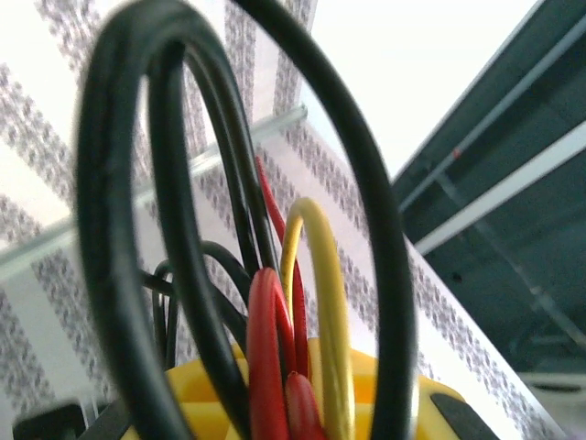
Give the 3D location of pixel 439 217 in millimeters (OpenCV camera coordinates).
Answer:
(1127, -39, 2644)

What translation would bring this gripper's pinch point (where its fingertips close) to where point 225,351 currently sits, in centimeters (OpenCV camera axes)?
(-1.1, -1.2, -3.1)

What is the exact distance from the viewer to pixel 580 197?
190.5cm

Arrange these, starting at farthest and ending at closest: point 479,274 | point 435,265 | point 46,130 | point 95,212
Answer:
point 435,265 > point 479,274 > point 46,130 > point 95,212

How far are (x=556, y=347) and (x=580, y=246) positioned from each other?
0.91 meters

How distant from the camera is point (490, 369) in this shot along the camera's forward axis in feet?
2.69

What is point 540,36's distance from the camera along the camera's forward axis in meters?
1.64

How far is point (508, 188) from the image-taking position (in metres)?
2.09

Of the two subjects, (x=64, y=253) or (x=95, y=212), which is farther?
(x=64, y=253)

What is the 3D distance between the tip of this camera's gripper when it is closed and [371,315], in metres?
0.78

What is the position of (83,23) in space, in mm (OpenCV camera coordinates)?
(-275, -270, 482)

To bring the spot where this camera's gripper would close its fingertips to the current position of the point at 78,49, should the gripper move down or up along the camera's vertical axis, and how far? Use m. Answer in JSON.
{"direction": "up", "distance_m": 0.280}

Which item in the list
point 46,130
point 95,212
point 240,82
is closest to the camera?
point 95,212

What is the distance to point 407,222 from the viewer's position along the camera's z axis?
9.497 feet

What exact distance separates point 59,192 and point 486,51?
1.73 metres

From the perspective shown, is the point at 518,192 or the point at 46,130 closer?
the point at 46,130

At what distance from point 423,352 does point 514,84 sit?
1.59 metres

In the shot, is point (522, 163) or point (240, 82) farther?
point (522, 163)

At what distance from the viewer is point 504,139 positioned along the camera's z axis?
2032mm

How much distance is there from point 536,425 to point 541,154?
61.02 inches

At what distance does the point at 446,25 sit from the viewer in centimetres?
116.5

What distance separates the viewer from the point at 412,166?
255.8cm

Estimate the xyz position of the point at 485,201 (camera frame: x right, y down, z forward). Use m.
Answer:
(1.251, -0.137, 2.251)

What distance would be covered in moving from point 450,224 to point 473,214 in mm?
215

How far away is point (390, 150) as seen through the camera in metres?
2.00

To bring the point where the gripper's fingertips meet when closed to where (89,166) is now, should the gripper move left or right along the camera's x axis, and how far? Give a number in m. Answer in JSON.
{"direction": "left", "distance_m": 0.027}

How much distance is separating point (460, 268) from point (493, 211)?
0.62m
